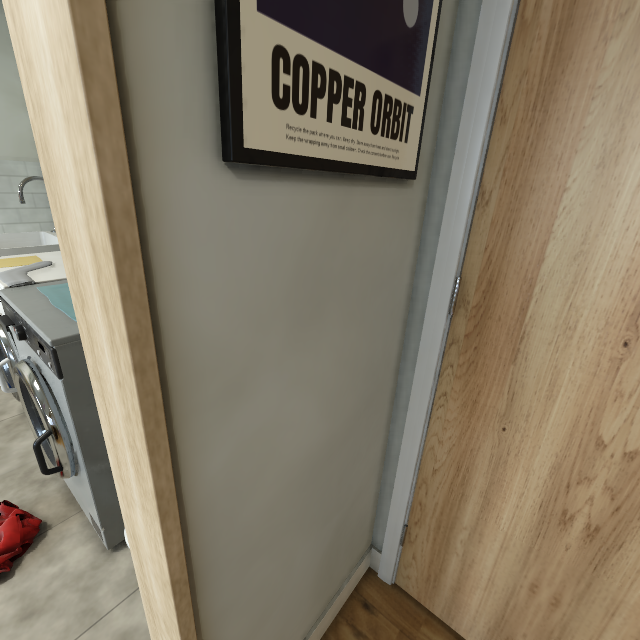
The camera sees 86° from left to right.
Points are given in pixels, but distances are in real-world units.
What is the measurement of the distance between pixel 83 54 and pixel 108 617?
57.10 inches

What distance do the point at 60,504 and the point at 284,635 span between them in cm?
112.0

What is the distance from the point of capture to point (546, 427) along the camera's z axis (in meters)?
0.732

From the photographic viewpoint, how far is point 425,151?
0.702m

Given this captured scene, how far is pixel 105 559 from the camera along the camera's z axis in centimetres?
120.1

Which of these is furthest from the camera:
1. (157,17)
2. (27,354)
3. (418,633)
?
(27,354)

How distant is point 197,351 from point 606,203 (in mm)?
699

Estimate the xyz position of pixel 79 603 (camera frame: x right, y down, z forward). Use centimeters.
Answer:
(-76.2, 89.8, 107.5)

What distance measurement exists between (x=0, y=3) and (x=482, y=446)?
3.378m

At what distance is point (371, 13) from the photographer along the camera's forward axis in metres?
0.441

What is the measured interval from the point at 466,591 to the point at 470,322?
81.4 cm

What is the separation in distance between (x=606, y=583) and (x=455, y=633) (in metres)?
0.551

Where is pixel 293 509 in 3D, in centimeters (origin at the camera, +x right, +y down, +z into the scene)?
(-5.4, 38.5, 69.0)

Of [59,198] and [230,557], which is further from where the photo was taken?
[230,557]

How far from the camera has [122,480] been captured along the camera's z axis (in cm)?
47.4

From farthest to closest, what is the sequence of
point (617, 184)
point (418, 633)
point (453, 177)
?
point (418, 633) > point (453, 177) > point (617, 184)

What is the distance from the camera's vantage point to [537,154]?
62.1cm

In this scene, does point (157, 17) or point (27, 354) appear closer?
point (157, 17)

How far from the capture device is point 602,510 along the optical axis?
2.314ft

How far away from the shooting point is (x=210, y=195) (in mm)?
358

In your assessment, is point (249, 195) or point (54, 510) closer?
point (249, 195)

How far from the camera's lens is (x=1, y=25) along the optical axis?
2036 millimetres

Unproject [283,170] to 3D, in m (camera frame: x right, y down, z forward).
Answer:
(-0.046, -0.187, 0.424)
